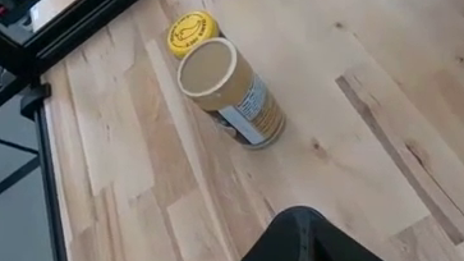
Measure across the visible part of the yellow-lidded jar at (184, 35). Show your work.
Real size ~ 4.8 cm
Edge pixels: (167, 45), (213, 19)
Apparent size = sqrt((213 - 167)**2 + (45 - 19)**2) = 53 px
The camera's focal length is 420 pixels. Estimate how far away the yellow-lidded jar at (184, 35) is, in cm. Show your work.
Distance from the camera = focal length * real size / apparent size = 420 * 4.8 / 53 = 38.0 cm
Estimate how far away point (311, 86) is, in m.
0.432
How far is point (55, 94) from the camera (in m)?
0.618
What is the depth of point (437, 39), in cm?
39.3
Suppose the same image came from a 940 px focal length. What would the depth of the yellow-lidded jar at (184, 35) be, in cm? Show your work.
Distance from the camera = focal length * real size / apparent size = 940 * 4.8 / 53 = 85.1 cm
